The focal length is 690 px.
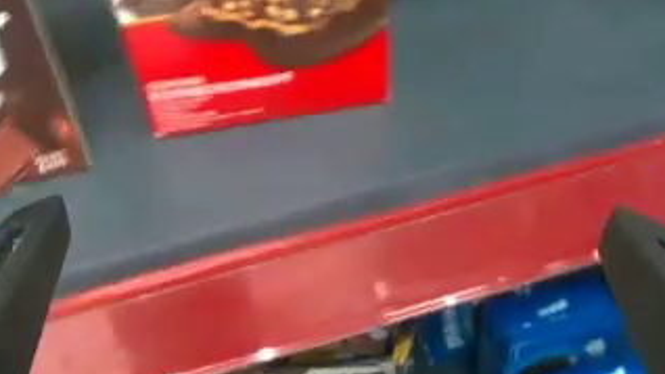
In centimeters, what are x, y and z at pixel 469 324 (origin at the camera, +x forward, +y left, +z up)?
(64.0, -12.6, -12.8)

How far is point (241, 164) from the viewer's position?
261 mm

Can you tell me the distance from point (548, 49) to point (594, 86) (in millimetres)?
34

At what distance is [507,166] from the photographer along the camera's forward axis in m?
0.26

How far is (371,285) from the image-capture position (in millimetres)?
242

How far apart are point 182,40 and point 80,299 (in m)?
0.10

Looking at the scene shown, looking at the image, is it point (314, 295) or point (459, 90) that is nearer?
point (314, 295)

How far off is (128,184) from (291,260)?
0.07 m

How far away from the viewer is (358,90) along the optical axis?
0.924 ft

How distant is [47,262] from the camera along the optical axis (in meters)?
0.11

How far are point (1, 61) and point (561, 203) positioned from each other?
0.653ft

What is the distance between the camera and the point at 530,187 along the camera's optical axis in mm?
250

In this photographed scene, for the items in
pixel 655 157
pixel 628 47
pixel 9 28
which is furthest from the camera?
pixel 628 47

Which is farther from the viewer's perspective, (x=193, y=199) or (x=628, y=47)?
(x=628, y=47)

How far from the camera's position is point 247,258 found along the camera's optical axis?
0.739 feet

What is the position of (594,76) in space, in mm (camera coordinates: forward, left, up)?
(298, -107, 45)

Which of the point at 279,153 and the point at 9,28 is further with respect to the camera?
the point at 279,153

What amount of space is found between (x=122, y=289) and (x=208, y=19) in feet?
0.33

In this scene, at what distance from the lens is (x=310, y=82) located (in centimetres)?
27.3

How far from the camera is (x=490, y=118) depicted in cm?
27.6

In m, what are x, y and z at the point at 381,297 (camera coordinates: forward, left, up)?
(0.245, -0.017, -0.040)

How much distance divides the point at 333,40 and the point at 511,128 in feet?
0.24

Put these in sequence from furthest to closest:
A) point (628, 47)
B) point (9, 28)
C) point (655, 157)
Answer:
point (628, 47), point (655, 157), point (9, 28)
